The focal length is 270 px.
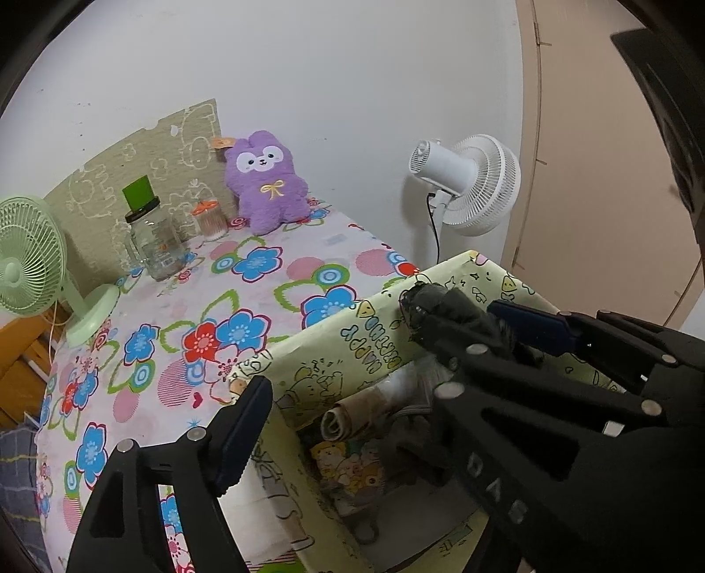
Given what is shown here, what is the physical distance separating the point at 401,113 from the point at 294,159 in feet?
1.058

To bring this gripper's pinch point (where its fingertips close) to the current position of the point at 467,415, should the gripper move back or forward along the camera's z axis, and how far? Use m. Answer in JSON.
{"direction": "back", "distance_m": 0.076}

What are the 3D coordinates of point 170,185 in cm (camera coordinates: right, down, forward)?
(-39.0, -25.7, 43.0)

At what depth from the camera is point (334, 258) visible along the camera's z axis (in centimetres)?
38.1

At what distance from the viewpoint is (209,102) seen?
36.8cm

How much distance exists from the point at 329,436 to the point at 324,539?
0.060 meters

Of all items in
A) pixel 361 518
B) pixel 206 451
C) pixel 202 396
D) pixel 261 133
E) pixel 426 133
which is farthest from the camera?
pixel 426 133

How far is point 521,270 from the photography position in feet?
3.688

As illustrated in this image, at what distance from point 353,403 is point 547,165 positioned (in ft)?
3.691

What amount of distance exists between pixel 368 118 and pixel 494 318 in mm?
644

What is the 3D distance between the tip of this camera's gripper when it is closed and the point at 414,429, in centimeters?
5.1

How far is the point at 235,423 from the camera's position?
3.09 inches

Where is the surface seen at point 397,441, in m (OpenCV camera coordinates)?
(0.024, 0.075, 0.138)

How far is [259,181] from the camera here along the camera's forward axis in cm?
42.8

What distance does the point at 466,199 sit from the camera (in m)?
0.601

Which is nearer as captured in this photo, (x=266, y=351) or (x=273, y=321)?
(x=266, y=351)

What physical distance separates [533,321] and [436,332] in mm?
50

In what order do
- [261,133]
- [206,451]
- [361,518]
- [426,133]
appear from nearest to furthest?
1. [206,451]
2. [361,518]
3. [261,133]
4. [426,133]

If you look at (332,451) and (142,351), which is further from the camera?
(142,351)

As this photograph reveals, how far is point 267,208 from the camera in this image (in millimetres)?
440

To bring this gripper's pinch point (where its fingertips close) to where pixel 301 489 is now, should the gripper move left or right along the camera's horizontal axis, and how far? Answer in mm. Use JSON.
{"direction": "left", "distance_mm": 26}

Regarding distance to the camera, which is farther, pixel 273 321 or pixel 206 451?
pixel 273 321

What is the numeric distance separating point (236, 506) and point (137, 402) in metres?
0.200

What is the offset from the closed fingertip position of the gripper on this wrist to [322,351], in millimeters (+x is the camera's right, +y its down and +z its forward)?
(-19, -9, 29)

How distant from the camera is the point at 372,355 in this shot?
0.611ft

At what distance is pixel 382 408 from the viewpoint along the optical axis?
15.5 cm

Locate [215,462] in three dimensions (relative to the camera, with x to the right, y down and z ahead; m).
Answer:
(-0.042, 0.046, 0.064)
